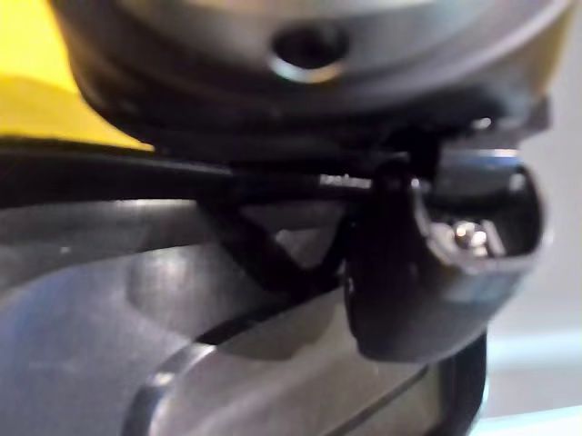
The spot at pixel (116, 350) has a depth from the camera of 0.07m.
Taking depth into account, the spot at pixel (403, 302) and the spot at pixel (44, 92) are 0.19m apart.
Relative to the camera, the spot at pixel (44, 92) sits at a depth of 0.13m.
Compared with the spot at pixel (36, 413), the spot at pixel (336, 313) is farther from the lens by 0.04m.
Relative to the camera, the spot at pixel (296, 407) sits at a depth of 0.11m.
Looking through the camera, the spot at pixel (196, 360) is about 0.08m away.
Seen from the camera, the spot at pixel (403, 302) lies at a depth of 0.06m.
